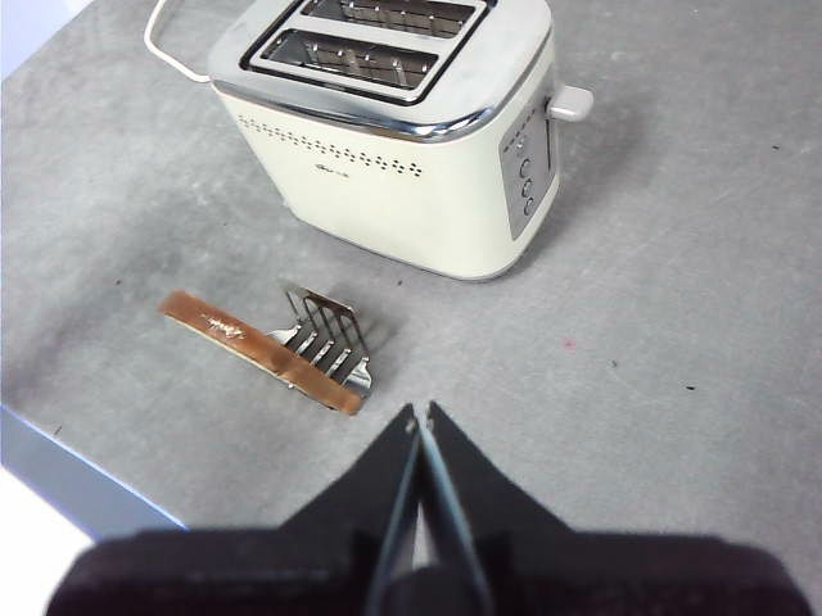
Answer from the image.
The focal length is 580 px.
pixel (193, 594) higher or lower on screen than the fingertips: lower
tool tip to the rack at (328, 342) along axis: 34.5 centimetres
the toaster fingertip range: 26.8 centimetres
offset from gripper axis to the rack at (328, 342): 8.0 centimetres to the left; 13.5 centimetres down
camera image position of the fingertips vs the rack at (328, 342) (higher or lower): lower
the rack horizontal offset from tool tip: 8.0 centimetres to the left
